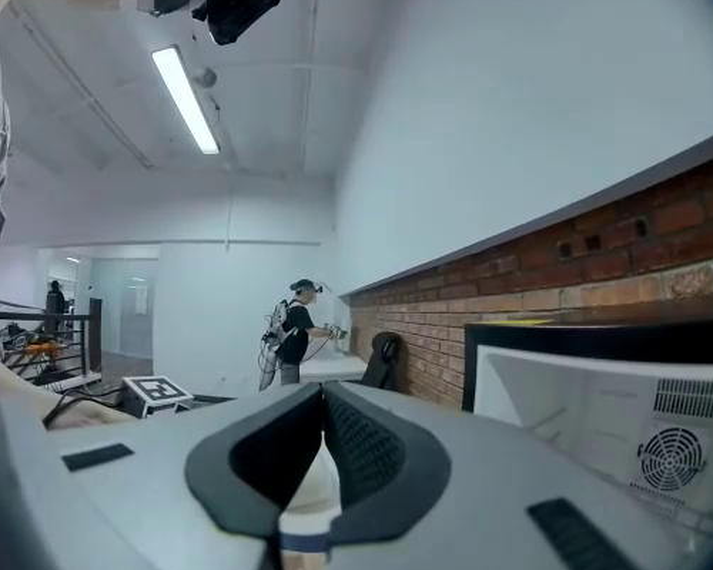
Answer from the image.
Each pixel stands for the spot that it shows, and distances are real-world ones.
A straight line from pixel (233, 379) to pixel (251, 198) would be 2.40 m long.
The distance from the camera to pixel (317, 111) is 1.72 m.
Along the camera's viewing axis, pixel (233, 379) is 2.28 m out.
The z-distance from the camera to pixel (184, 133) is 1.78 m.
